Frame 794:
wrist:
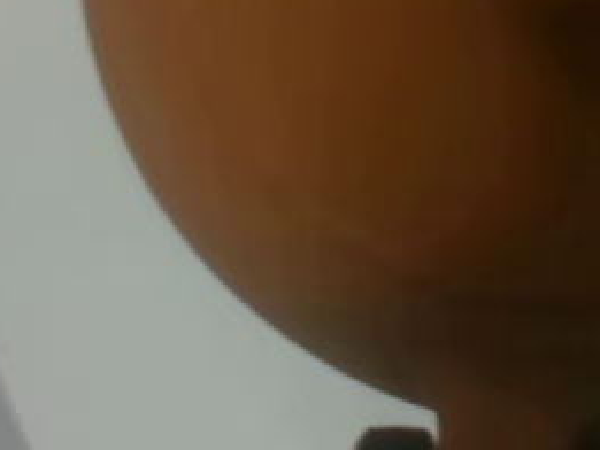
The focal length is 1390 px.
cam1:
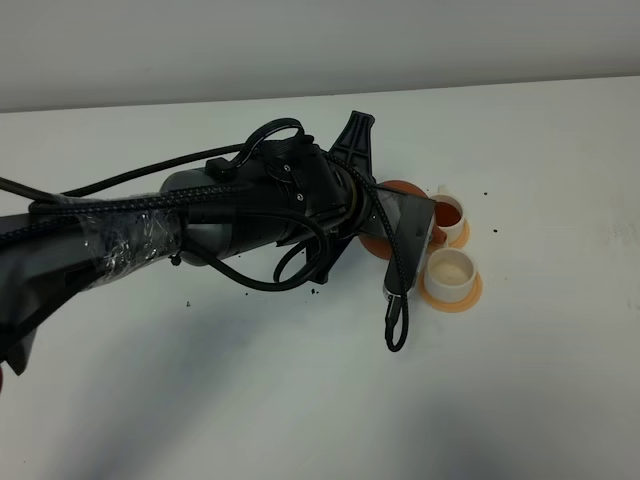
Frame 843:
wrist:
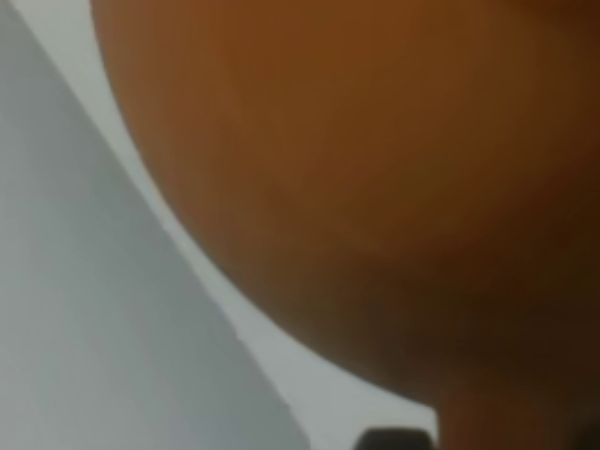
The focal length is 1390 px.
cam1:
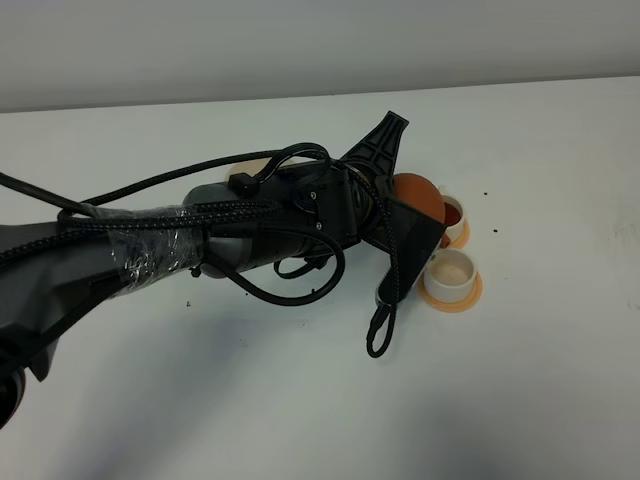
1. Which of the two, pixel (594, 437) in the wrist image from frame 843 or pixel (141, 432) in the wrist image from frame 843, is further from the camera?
Pixel (141, 432) in the wrist image from frame 843.
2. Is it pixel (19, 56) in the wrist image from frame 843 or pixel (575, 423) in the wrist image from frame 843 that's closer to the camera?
Pixel (575, 423) in the wrist image from frame 843.
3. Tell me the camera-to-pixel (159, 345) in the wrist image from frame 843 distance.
444 millimeters.
